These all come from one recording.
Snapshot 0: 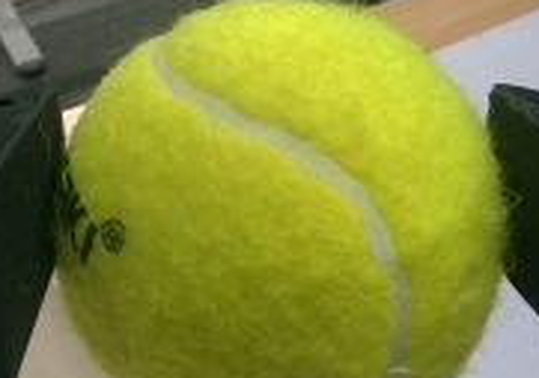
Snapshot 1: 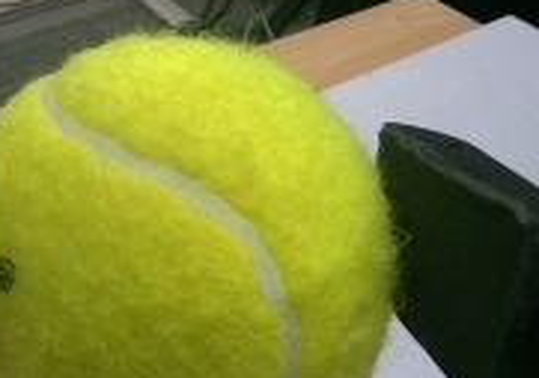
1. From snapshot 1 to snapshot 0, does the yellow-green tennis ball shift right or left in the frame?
Right
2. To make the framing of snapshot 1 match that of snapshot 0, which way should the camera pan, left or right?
Left
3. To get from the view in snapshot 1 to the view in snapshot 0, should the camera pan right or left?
Left
